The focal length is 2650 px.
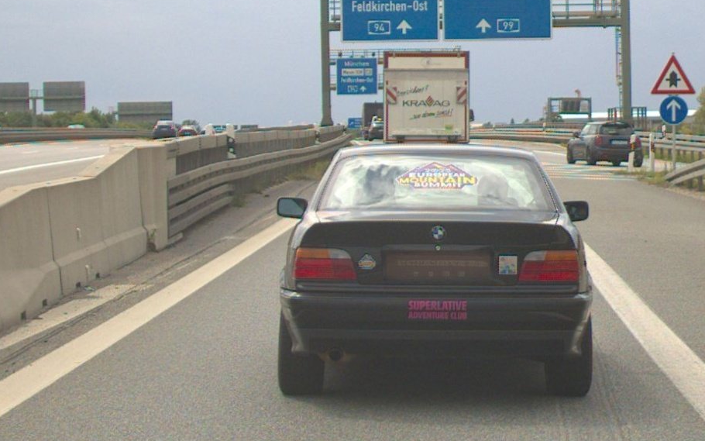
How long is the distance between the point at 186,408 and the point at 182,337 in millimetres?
4380

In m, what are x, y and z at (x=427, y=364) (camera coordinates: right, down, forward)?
(0.36, 0.69, 12.79)

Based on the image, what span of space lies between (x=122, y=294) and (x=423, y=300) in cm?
968

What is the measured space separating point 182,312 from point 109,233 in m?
3.58

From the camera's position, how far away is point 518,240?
12.7 metres

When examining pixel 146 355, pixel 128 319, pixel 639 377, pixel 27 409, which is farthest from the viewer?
pixel 128 319

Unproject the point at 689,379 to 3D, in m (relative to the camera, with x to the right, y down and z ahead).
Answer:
(1.94, 0.91, 15.25)

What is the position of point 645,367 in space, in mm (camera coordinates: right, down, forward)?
(1759, 879, 15895)

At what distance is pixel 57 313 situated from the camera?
1992 centimetres

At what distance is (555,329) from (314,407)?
1383 mm

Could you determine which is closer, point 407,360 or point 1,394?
point 407,360

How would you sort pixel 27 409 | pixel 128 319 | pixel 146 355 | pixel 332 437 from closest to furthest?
pixel 332 437, pixel 27 409, pixel 146 355, pixel 128 319

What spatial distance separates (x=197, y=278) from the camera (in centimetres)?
2436

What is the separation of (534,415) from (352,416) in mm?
919

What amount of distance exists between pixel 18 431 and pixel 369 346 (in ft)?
5.64

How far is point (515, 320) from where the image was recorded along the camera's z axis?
12.6 meters

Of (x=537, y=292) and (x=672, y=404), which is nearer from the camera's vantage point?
(x=537, y=292)

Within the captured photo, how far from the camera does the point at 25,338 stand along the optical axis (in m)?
18.0

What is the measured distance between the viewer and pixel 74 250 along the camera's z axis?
21.7 meters

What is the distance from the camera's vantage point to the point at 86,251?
73.5 ft

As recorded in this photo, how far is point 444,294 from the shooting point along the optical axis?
41.9 feet

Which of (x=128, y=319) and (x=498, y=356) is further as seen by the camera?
(x=128, y=319)

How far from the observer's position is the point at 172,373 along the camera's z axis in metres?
15.6
